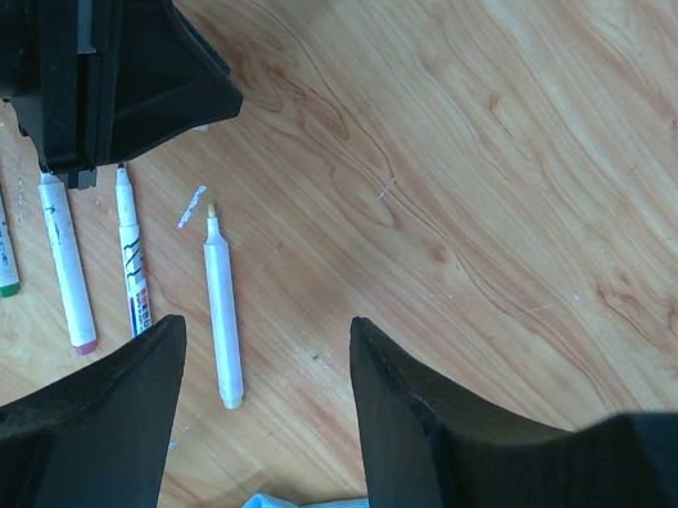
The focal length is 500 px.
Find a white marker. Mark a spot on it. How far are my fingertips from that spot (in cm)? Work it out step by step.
Where the fingertips would meet: at (266, 330), depth ≈ 14.9 cm
White marker: at (216, 249), depth ≈ 26.1 cm
Ahead = object depth - fingertip depth = 26.1 - 14.9 = 11.2 cm
Right of the fingertips ≈ -3.1 cm
Down from the fingertips ≈ -2.8 cm
Total distance = sqrt(ahead^2 + right^2 + down^2) = sqrt(11.2^2 + (-3.1)^2 + (-2.8)^2) = 12.0 cm
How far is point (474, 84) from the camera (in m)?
0.256
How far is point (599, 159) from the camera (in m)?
0.265
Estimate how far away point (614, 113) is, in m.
0.261
